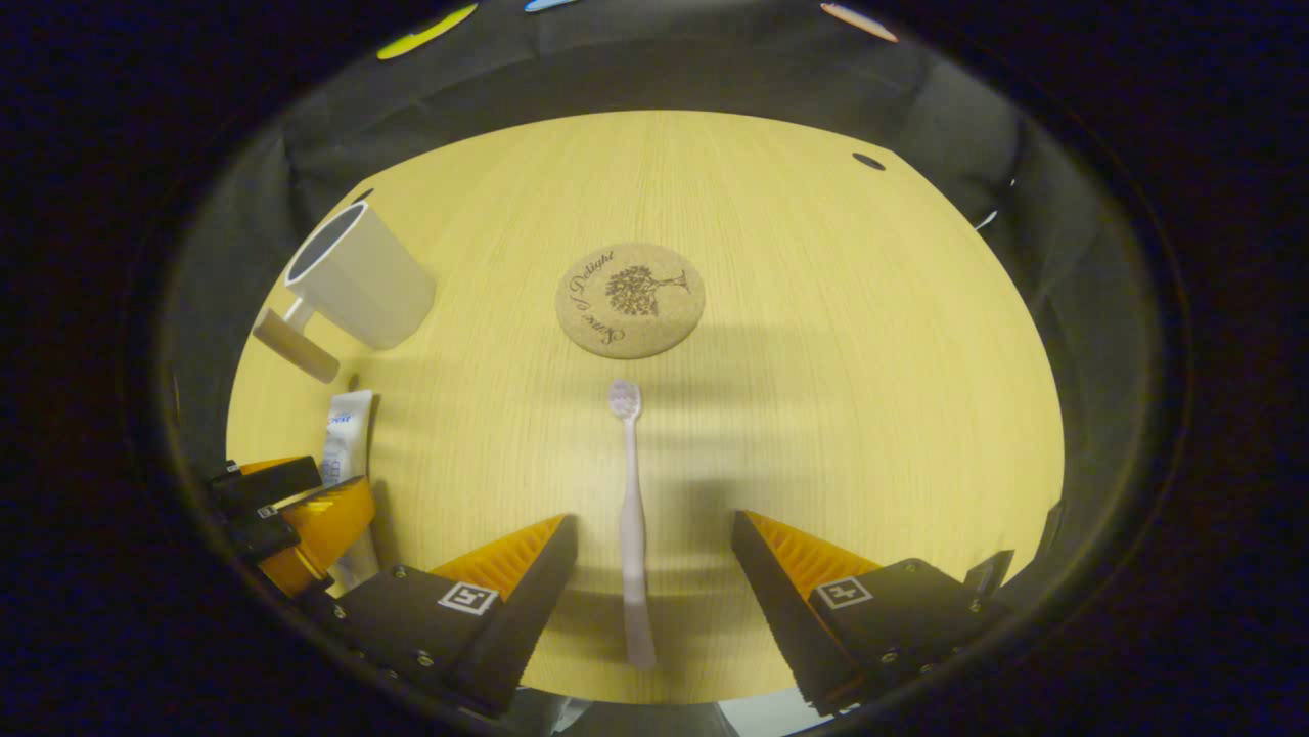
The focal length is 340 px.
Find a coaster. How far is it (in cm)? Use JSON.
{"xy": [629, 300], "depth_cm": 20.6}
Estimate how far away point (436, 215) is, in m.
0.277
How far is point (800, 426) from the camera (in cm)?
17.7
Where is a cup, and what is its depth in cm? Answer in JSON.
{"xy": [374, 290], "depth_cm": 15.5}
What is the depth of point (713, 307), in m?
0.205
